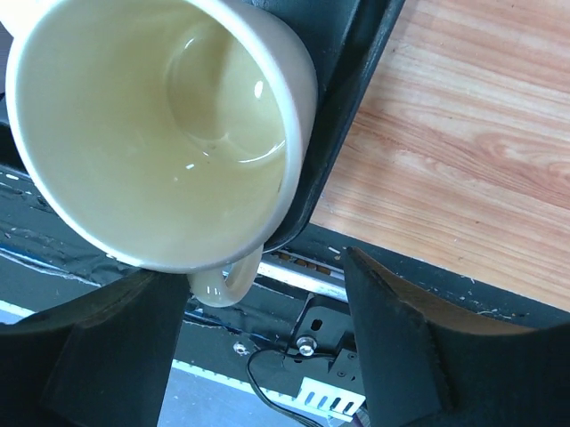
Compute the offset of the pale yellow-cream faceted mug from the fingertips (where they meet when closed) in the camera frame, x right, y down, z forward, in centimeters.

(-5.0, -6.4, 1.2)

